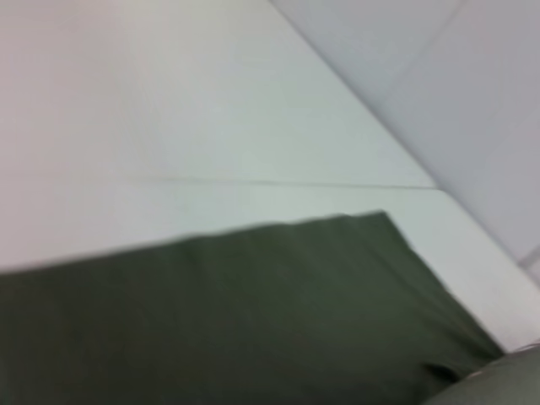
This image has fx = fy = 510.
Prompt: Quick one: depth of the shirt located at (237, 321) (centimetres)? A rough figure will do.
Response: 38 centimetres.

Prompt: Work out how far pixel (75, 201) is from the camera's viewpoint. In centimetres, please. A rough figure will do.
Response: 38 centimetres.

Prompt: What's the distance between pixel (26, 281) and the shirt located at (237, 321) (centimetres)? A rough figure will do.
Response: 15 centimetres.

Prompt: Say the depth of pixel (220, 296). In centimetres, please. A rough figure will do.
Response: 39 centimetres.

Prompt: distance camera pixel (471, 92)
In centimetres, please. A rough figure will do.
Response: 90 centimetres.

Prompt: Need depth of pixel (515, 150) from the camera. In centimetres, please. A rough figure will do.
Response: 86 centimetres.

